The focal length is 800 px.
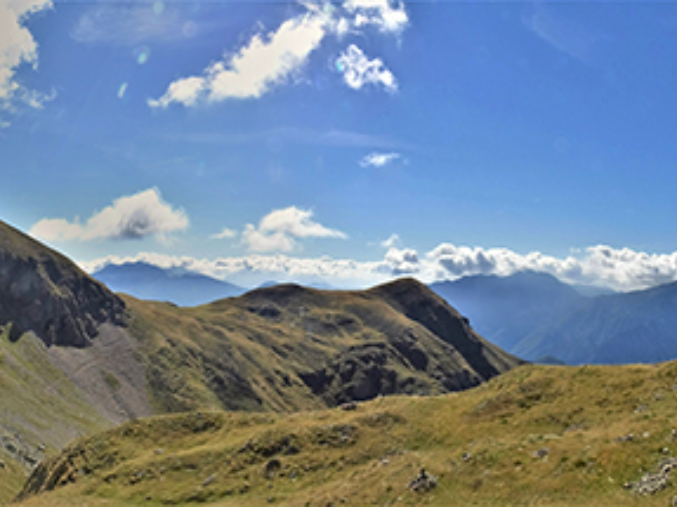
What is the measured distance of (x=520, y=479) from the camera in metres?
43.7

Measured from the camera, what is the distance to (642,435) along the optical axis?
44855 mm

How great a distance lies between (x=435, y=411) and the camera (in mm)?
71438

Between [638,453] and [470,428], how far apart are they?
22418mm

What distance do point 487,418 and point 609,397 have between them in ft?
28.9

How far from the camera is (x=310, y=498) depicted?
5292 centimetres

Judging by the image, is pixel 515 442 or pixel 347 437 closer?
pixel 515 442

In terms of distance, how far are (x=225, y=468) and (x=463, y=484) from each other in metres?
27.1

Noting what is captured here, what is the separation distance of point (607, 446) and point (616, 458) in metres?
1.69

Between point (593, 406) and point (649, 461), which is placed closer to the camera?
point (649, 461)

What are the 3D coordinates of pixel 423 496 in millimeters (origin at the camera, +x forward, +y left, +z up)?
(45263, -3816, -13094)

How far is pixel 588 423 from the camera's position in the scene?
56712 mm

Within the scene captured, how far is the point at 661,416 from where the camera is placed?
49320 mm

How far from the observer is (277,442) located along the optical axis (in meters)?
67.2

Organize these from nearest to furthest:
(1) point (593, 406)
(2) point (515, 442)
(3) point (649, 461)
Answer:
(3) point (649, 461)
(2) point (515, 442)
(1) point (593, 406)

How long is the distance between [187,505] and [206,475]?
19.7 feet

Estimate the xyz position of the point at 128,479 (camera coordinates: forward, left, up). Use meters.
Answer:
(68.50, 19.23, -20.07)

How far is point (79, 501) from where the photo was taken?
6573cm

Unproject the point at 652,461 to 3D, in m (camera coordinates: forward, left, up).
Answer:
(41.07, -13.55, -9.56)

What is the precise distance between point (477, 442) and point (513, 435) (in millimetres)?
2742

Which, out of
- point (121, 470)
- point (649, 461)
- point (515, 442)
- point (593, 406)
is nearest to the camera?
point (649, 461)

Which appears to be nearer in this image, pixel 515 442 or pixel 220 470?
pixel 515 442

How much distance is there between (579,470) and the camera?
42.3 metres
